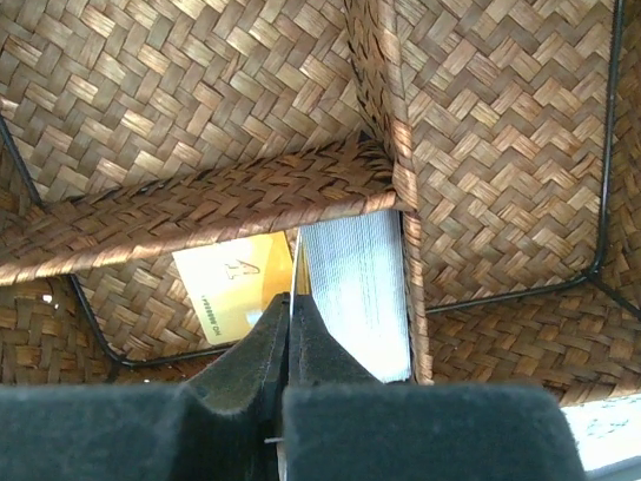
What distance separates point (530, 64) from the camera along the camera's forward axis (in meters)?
0.20

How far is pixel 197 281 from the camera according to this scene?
0.752 ft

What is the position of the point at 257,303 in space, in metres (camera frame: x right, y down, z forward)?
(-0.032, 0.032, 0.236)

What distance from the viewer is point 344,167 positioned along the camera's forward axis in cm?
17.8

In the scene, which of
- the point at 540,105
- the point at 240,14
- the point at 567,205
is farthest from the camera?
the point at 567,205

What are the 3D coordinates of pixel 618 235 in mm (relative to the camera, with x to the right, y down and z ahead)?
(147, -3, 228)

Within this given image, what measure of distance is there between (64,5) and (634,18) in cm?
22.8

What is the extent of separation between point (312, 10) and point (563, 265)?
0.577 ft

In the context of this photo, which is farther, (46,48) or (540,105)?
(540,105)

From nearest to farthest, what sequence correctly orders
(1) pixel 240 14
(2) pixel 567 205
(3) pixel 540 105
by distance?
(1) pixel 240 14
(3) pixel 540 105
(2) pixel 567 205

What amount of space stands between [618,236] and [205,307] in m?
0.21

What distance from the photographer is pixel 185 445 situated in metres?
0.04

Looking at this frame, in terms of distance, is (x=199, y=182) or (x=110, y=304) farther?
(x=110, y=304)

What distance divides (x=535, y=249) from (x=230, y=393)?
20.5 cm

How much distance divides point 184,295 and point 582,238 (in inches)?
8.02

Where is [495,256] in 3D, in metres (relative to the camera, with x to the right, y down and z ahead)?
(0.089, 0.008, 0.235)

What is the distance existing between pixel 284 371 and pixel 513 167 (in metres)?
0.17

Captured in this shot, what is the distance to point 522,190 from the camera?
0.722 feet

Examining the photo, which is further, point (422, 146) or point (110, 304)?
point (110, 304)

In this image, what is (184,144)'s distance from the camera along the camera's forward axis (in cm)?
20.1

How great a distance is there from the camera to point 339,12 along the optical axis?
0.18 meters

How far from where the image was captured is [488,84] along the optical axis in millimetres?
198

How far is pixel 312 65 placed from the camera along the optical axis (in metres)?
0.19
